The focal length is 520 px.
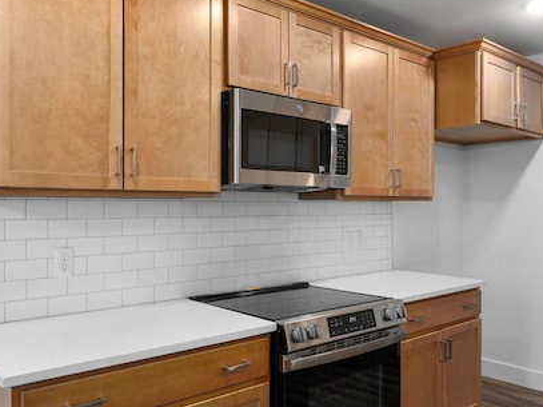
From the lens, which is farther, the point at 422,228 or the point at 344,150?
the point at 422,228

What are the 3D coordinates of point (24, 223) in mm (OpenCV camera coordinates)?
(-967, 78, 2033)

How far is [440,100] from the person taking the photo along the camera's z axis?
343 centimetres

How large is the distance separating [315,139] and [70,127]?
47.0 inches

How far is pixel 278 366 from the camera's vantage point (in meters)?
2.03

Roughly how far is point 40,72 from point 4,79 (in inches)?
4.7

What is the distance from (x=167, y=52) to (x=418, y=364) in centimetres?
196

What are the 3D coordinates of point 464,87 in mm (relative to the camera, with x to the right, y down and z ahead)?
(1200, -721, 3297)

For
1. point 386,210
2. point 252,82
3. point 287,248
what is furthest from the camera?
point 386,210

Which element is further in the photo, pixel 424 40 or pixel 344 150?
pixel 424 40

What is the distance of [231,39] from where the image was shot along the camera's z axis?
90.2 inches

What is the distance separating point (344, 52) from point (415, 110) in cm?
71

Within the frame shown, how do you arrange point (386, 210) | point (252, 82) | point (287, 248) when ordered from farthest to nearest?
point (386, 210), point (287, 248), point (252, 82)

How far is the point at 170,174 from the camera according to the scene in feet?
6.83

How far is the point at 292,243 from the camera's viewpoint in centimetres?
303

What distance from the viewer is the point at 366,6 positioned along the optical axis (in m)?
3.04

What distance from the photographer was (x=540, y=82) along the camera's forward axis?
3.81 meters

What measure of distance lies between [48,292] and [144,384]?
69cm

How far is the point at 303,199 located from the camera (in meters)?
3.05

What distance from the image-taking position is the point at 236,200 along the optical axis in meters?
2.75

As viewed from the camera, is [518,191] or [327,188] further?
[518,191]

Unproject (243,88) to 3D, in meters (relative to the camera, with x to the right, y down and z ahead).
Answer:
(-0.12, -0.51, 2.32)

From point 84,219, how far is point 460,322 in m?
2.15
